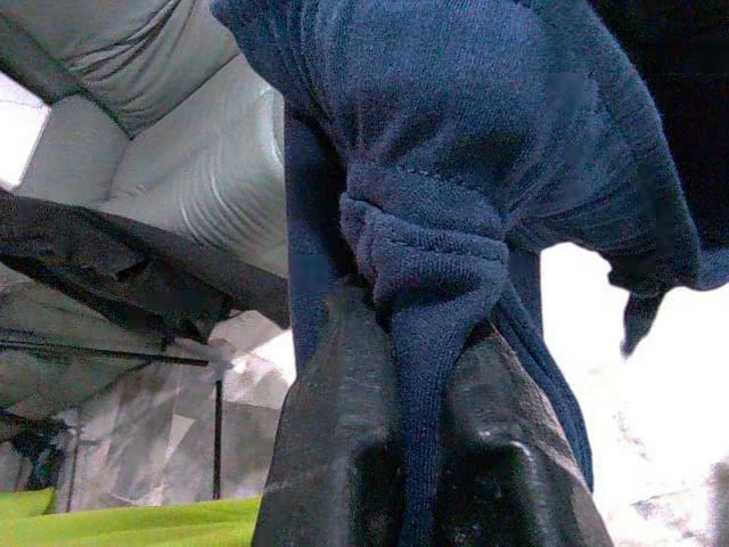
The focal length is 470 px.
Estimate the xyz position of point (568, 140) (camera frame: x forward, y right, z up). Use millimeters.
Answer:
(78, 34, 22)

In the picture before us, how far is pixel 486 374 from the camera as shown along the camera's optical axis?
61mm

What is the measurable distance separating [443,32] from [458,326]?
42 mm

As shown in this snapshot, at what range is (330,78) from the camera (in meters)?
0.079

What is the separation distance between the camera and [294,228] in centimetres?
12.0

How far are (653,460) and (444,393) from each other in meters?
0.800

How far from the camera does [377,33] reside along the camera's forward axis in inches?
2.75

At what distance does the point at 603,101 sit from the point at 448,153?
3.3 centimetres

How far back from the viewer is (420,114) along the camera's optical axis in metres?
0.069

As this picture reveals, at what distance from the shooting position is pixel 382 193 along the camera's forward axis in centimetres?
7.5

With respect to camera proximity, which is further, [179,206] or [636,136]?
[179,206]

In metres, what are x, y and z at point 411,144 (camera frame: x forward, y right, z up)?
(0.072, 0.007, 0.020)

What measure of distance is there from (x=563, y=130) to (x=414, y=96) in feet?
0.087

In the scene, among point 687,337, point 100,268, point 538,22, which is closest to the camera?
point 538,22

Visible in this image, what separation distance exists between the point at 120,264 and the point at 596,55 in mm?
593

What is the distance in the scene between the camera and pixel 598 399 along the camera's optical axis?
75.6cm

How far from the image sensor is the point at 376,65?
0.231 feet

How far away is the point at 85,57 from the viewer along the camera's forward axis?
44.25 inches

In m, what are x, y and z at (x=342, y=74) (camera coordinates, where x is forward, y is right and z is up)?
(0.076, -0.004, 0.032)

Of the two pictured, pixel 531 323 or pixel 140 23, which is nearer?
pixel 531 323

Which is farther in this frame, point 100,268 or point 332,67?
point 100,268

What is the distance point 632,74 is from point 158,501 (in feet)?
4.727

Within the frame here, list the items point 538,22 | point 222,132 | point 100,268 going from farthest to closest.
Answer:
point 222,132
point 100,268
point 538,22
